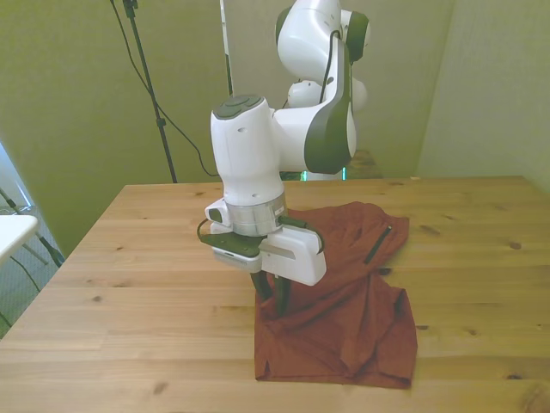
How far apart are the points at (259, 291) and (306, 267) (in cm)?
14.2
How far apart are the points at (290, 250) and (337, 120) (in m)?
0.187
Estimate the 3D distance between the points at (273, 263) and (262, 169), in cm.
14.8
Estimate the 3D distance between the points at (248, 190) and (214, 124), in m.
0.094
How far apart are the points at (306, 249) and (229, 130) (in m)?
0.182
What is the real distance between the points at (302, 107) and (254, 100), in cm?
9.6
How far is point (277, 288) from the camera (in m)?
0.535
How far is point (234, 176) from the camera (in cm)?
43.7
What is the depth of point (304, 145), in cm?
47.0
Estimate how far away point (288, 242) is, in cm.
46.2
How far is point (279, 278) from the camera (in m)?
0.520
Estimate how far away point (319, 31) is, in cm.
56.9
